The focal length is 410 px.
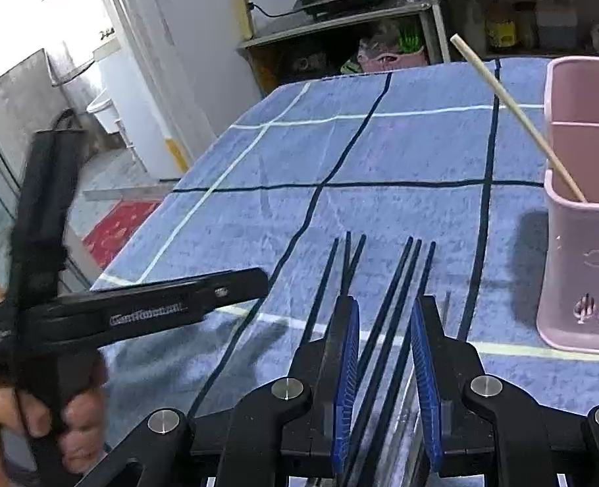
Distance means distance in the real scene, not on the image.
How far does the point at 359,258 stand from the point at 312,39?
1361mm

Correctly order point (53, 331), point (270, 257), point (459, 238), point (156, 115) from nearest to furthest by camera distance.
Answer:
point (53, 331) → point (459, 238) → point (270, 257) → point (156, 115)

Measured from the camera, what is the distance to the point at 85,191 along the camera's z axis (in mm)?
2872

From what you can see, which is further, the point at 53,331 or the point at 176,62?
the point at 176,62

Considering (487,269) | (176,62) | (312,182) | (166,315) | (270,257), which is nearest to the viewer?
(166,315)

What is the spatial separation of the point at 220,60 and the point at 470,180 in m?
1.262

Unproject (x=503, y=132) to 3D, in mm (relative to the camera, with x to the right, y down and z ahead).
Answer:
(205, -112, 364)

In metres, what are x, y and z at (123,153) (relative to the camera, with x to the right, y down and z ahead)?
(-1.468, -0.691, 3.049)

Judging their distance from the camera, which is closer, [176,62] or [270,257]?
[270,257]

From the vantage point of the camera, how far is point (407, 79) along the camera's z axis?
54.0cm

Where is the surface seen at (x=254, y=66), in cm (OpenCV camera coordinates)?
(-19.6, -67.4, 146.5)

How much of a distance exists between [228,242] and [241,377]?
15.7 cm

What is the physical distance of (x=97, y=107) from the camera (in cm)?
232.4

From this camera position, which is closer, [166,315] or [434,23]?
[166,315]

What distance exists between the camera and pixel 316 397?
80mm

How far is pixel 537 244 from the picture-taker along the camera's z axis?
0.256m

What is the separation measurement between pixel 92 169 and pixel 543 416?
12.229ft

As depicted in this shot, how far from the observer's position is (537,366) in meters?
0.195

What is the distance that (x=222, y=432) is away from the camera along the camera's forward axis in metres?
0.075

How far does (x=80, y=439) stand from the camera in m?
0.168

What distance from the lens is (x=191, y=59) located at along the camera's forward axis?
1.251m

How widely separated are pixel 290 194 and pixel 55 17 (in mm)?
3569

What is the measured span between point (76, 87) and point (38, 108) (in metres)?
0.434
